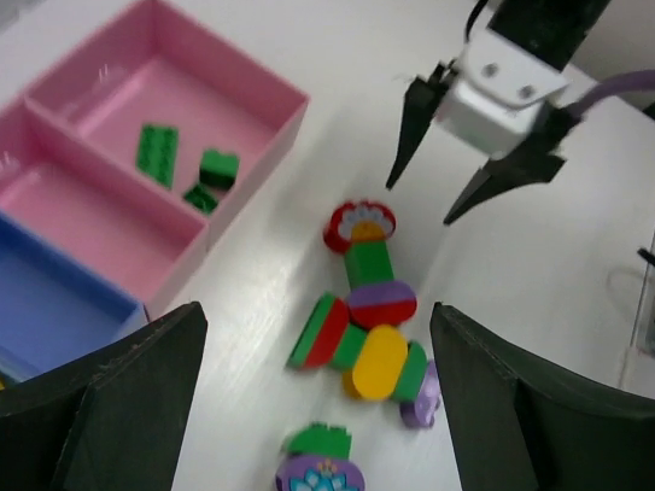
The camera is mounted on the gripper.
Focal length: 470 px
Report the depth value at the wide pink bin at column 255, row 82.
Maybe 43.6 cm.

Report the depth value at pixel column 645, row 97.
Maybe 67.9 cm.

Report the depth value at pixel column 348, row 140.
Maybe 49.8 cm.

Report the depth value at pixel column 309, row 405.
Maybe 38.8 cm.

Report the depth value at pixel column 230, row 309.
Maybe 40.2 cm.

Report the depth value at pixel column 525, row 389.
Maybe 7.9 cm.

